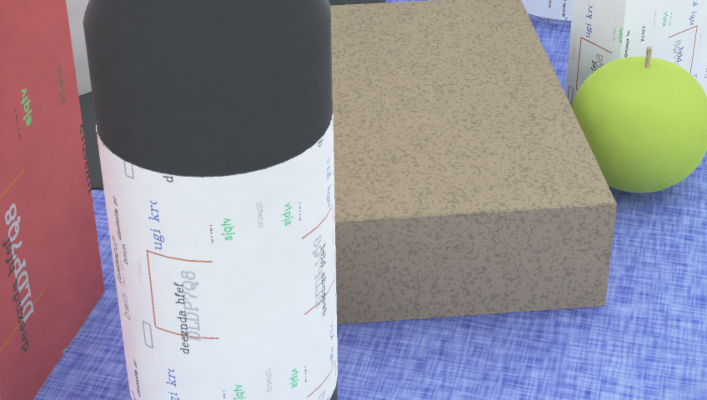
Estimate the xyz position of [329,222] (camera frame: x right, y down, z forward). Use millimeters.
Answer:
(-8, 7, 459)

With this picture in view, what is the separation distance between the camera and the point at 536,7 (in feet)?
2.716

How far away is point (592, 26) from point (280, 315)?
31.3 centimetres

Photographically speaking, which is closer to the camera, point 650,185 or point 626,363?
point 626,363

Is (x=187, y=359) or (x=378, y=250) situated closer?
(x=187, y=359)

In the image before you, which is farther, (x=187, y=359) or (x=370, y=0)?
(x=370, y=0)

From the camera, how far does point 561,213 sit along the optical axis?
0.573 meters

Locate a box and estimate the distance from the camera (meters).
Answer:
(459, 167), 0.596 meters

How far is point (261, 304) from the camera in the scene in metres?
0.447

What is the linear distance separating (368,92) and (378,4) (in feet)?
0.312

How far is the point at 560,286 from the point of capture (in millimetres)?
594

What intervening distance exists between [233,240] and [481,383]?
0.565 feet

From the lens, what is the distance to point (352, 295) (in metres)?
0.585

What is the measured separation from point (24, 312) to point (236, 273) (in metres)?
0.137

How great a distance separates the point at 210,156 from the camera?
0.413 metres

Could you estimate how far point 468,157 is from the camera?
1.977 feet

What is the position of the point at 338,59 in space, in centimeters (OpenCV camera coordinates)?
(-0.7, -6.9, 67.9)

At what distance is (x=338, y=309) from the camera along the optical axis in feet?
1.931
